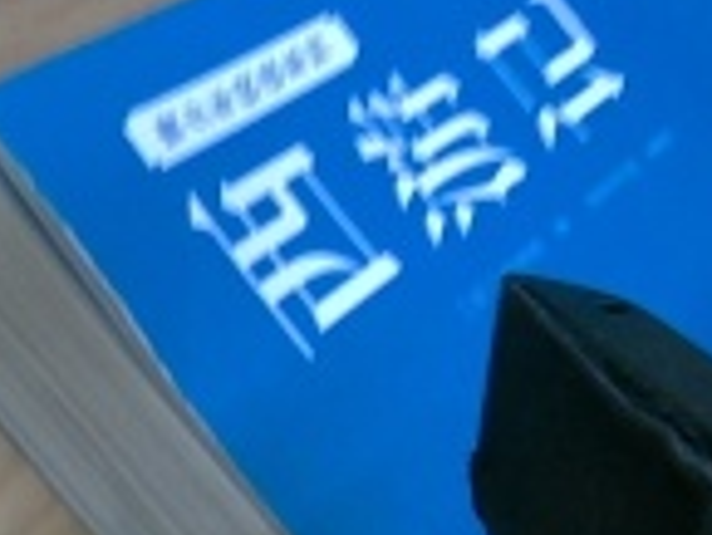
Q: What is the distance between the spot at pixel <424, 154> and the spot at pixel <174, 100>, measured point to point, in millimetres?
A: 40
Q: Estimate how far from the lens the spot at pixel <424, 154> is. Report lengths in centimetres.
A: 17.0
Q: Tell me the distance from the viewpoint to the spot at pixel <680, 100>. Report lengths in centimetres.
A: 20.7
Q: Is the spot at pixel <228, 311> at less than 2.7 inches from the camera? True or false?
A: false
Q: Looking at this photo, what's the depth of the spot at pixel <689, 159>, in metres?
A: 0.201
